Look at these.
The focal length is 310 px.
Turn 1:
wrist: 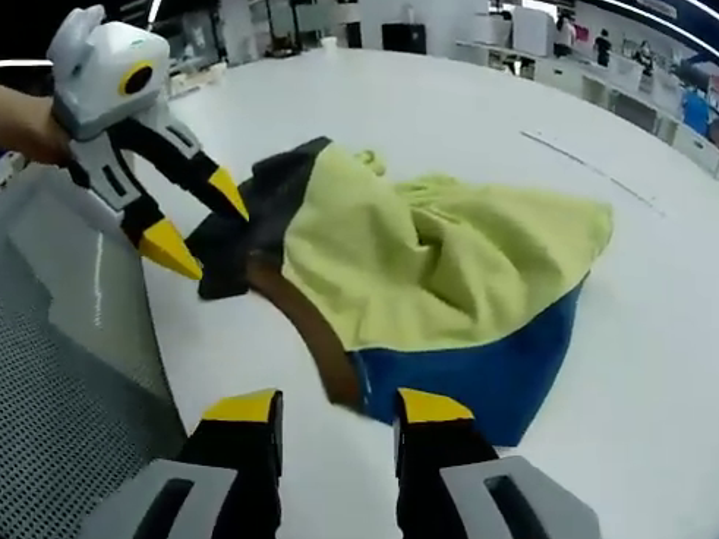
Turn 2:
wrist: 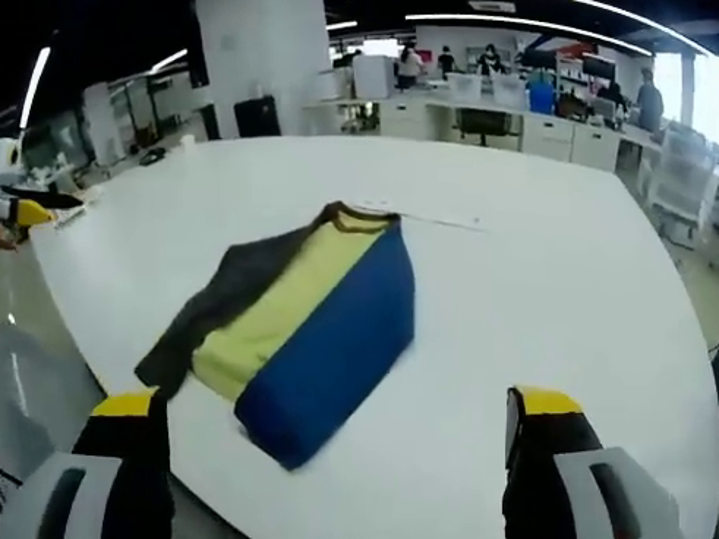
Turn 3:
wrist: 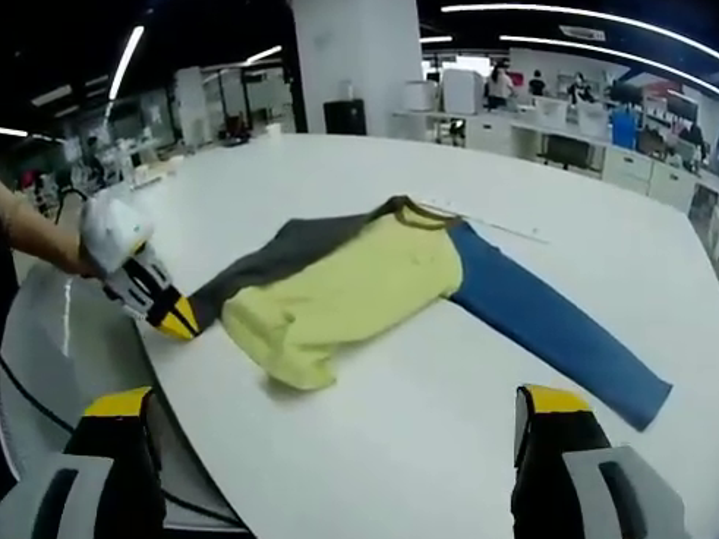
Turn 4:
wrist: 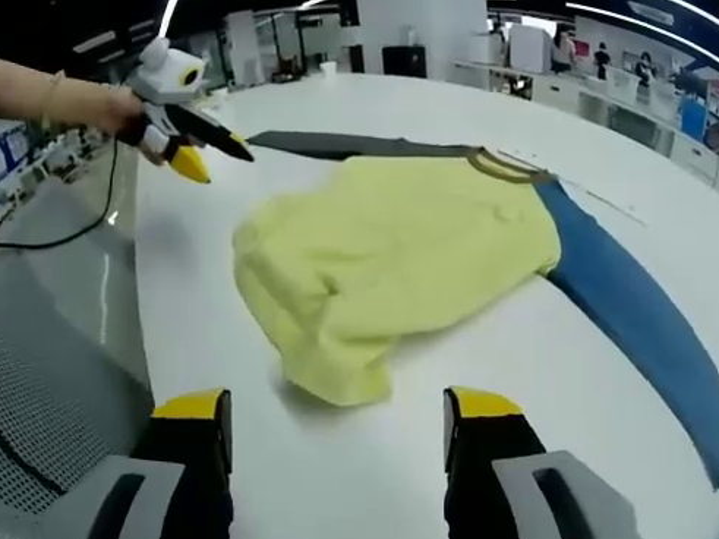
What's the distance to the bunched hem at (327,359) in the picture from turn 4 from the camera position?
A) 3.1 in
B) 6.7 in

B

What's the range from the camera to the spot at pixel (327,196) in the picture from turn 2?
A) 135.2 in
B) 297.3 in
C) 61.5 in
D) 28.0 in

D

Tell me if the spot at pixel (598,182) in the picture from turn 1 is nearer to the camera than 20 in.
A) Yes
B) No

A

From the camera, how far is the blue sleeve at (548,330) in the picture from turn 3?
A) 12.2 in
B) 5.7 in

A

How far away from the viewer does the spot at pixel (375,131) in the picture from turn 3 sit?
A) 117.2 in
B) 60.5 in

A

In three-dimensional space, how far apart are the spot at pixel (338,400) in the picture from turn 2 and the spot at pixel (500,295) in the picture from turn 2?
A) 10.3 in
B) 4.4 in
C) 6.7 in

A

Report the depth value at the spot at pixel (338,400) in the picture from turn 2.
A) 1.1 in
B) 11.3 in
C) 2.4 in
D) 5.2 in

B

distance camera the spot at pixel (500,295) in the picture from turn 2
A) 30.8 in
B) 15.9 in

B

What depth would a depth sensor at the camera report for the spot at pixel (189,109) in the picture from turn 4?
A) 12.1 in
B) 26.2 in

A

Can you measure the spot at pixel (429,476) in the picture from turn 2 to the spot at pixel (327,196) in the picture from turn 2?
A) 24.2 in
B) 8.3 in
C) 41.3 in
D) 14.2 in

A

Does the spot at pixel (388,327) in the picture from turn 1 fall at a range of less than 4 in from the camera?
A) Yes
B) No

B

